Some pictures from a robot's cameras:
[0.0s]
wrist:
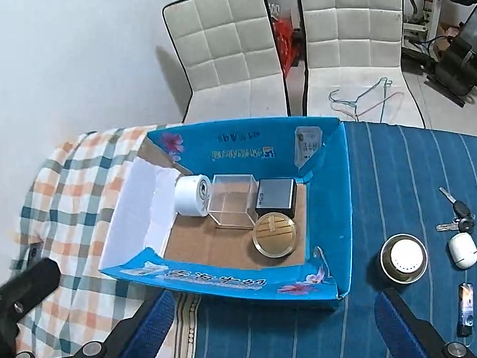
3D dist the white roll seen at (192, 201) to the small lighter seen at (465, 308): 0.443 m
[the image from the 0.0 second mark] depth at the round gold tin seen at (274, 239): 0.378 m
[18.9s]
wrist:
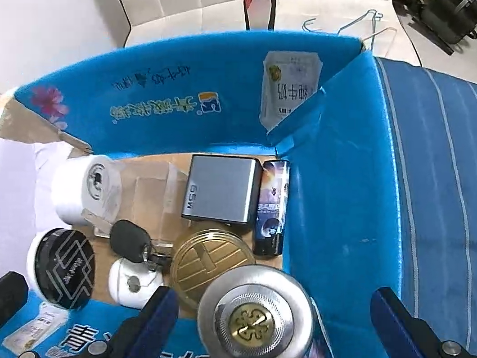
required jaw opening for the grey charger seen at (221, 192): 0.059 m
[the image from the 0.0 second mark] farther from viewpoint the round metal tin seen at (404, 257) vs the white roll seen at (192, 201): the white roll
